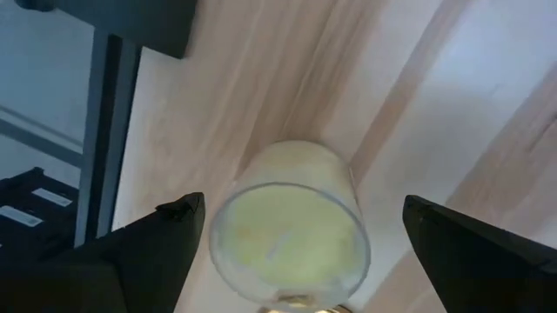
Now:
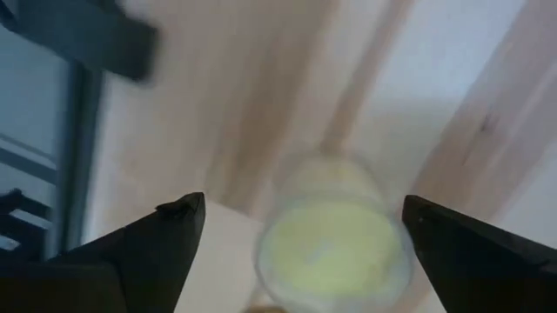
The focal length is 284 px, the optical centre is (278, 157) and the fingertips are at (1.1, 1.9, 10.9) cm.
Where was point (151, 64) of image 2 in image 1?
[190, 38]
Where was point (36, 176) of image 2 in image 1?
[60, 159]
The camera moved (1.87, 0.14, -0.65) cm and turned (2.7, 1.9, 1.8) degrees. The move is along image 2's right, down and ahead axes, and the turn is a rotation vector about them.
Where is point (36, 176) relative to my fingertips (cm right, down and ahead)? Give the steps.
Match in image 1: (60, 159)
Lens distortion: small
Corrected for the turn = (60, 159) rotated by (-2.7, -1.9, -1.8) degrees = (45, 180)
Shift in x = 45 - 36 = 9 px, too small to triangulate
Depth: about 15.0 cm
Right of the camera = (x - centre x) * depth / focal length = (36 - 278) * 15.0 / 284 = -12.8 cm
Down from the camera = (y - centre y) * depth / focal length = (176 - 157) * 15.0 / 284 = 1.0 cm
Offset = (right, down, depth) - fingertips = (-12.8, 1.0, 15.0) - (1.1, 1.9, 10.9) = (-13.9, -0.9, 4.1) cm
Between the fingers? no
